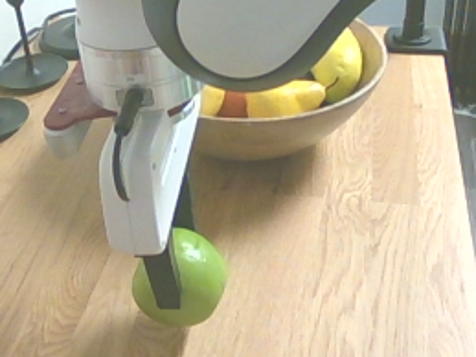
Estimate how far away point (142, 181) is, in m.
0.448
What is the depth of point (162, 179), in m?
0.480
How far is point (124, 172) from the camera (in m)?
0.441
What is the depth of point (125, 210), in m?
0.456
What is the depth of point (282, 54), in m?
0.357
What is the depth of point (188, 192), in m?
0.607
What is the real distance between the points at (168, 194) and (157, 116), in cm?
5.5
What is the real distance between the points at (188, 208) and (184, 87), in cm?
16.3
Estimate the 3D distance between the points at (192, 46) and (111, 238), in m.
0.167
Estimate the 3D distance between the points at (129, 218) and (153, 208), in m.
0.017
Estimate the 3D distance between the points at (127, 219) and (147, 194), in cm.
2.3
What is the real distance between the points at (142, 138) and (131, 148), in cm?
1.1
